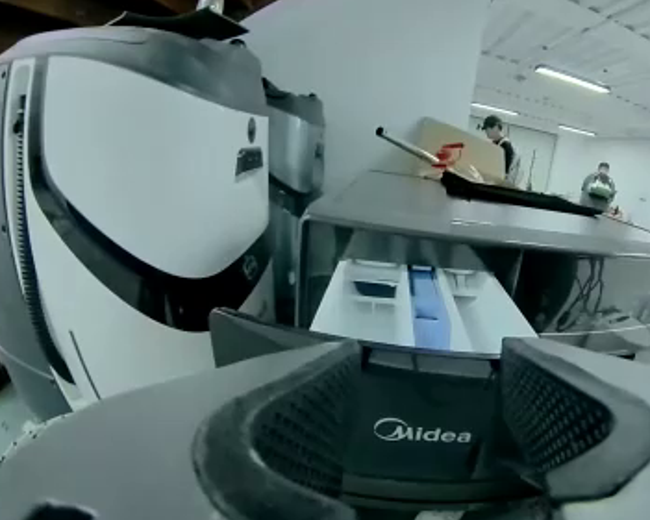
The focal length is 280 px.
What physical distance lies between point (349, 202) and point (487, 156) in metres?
1.414

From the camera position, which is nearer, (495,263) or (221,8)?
(495,263)

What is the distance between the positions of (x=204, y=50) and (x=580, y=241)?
61.8 centimetres

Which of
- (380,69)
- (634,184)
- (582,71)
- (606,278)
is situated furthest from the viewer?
(634,184)

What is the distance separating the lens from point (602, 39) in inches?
48.74

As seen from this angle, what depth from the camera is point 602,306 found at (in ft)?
0.684

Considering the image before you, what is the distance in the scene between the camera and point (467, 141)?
4.325 ft

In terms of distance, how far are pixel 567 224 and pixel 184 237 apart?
58.4 centimetres

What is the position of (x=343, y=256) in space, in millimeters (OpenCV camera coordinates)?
(17, -3, 270)

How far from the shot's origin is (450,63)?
1.232m

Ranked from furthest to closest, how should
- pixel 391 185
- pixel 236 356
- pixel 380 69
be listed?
pixel 380 69 → pixel 391 185 → pixel 236 356

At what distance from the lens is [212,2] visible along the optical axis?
1.798 ft

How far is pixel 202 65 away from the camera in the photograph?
40.1 cm

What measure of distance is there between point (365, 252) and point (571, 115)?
520.2 centimetres

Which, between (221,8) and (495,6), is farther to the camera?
(495,6)

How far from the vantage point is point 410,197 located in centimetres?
38.7

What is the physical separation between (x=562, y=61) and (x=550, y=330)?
3.962 m

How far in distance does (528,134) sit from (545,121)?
39.6 centimetres

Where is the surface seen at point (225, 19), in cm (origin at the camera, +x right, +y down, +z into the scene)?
(-23.3, -43.9, 44.6)

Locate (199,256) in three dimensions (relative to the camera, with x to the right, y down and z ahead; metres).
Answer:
(-0.209, -0.002, 0.487)

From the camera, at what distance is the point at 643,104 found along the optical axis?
1936mm

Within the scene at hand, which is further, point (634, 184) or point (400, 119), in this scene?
point (634, 184)

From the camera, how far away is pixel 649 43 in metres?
0.928
